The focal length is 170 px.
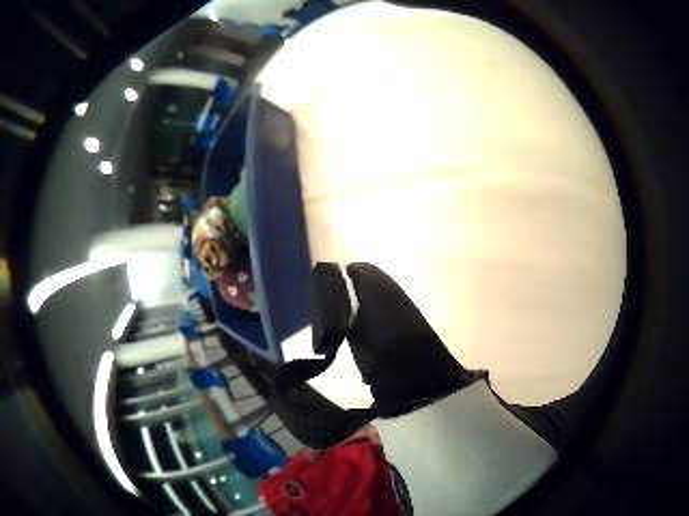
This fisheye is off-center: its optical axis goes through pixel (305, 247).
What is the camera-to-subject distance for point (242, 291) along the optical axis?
0.908ft

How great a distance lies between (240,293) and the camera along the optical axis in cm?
27.7
